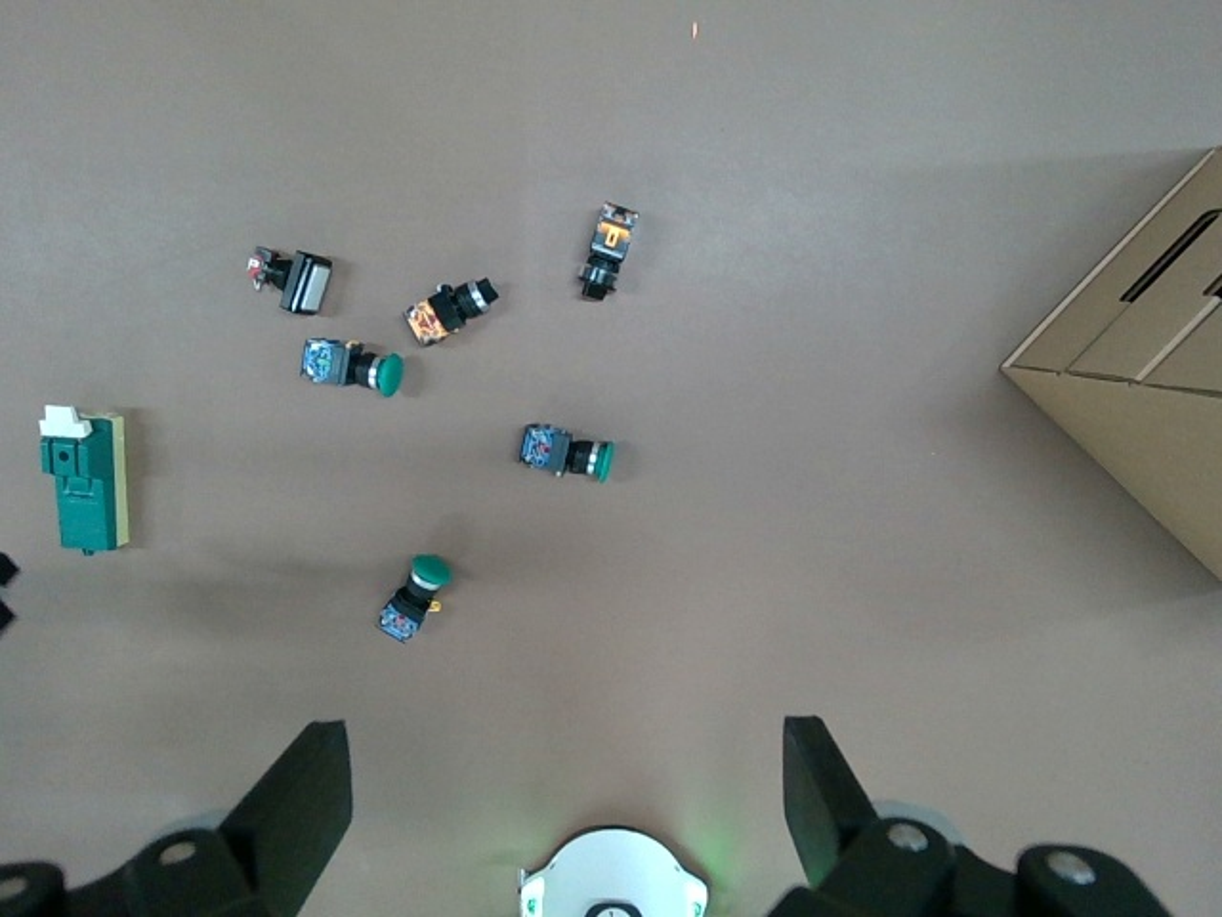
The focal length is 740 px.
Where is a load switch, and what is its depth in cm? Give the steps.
Location: (83, 490)
Edges: (80, 413), (88, 554)
Span in the image = √((88 - 80)² + (554 - 413)²) = 141 px
Real span ≈ 12.8 cm
Distance = focal length × real span / span in the image = 740 × 12.8 / 141 = 67.2 cm
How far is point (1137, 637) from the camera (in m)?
0.698
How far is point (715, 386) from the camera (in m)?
0.654
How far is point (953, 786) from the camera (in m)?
0.730
